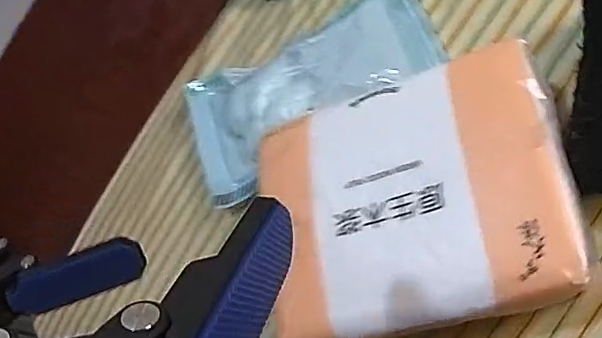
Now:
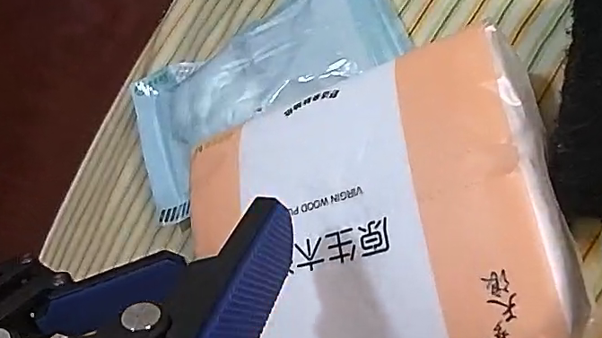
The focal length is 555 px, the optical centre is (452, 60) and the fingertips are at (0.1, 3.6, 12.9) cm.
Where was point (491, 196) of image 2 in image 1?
[524, 166]
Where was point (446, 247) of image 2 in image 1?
[489, 204]
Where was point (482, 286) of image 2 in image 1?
[517, 233]
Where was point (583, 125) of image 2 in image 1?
[592, 118]
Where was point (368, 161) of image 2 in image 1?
[426, 140]
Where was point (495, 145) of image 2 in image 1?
[528, 127]
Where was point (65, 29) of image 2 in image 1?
[115, 33]
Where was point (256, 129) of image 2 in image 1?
[324, 117]
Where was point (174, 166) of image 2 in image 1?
[227, 156]
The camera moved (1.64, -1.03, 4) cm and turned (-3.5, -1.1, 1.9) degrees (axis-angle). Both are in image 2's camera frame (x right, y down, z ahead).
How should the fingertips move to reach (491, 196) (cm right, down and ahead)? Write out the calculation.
Same point in image 1: (524, 166)
Lens distortion: small
With the camera's turn undone = (524, 166) rotated by (3.5, 1.1, -1.9) degrees = (537, 129)
Disparity in y = 129 - 196 = -67 px
Pixels from centre = 129 - 60 = 69 px
Depth = (focal length * move down - pixels from centre * move ahead) / disparity = (555 * (-1.03) - 69 * 4) / (-67) = (-571.65 - 276) / (-67) = -847.65 / (-67) = 12.7 cm
Right of the camera = (x - centre x) * depth / focal length = (491 - 452) * 12.7 / 555 = 0.9 cm
Down from the camera = (y - centre y) * depth / focal length = (196 - 60) * 12.7 / 555 = 3.1 cm
Offset = (right, down, depth) - fingertips = (0.9, 3.1, 12.7) - (0.1, 3.6, 12.9) = (0.8, -0.5, -0.2) cm
Would the fingertips close on that exact spot? yes
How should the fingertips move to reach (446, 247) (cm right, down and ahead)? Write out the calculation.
Same point in image 1: (489, 204)
Lens distortion: small
With the camera's turn undone = (489, 204) rotated by (3.5, 1.1, -1.9) degrees = (503, 167)
Disparity in y = 167 - 247 = -80 px
Pixels from centre = 167 - 60 = 107 px
Depth = (focal length * move down - pixels from centre * move ahead) / disparity = (555 * (-1.03) - 107 * 4) / (-80) = (-571.65 - 428) / (-80) = -999.65 / (-80) = 12.5 cm
Right of the camera ≈ -0.1 cm
Down from the camera ≈ 4.4 cm
Offset = (right, down, depth) - fingertips = (-0.1, 4.4, 12.5) - (0.1, 3.6, 12.9) = (-0.2, 0.8, -0.4) cm
Would the fingertips close on that exact spot? yes
